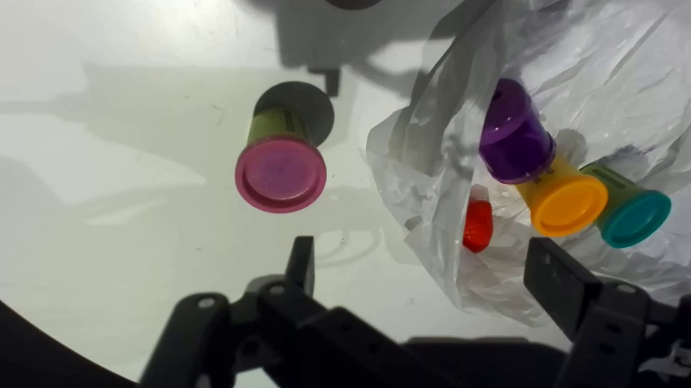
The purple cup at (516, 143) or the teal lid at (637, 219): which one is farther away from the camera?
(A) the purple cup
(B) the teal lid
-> (B)
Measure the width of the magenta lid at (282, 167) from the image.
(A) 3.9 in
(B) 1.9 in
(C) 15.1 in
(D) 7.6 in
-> (B)
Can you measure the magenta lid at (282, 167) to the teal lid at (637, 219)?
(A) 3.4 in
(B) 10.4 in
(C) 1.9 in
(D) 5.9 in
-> (B)
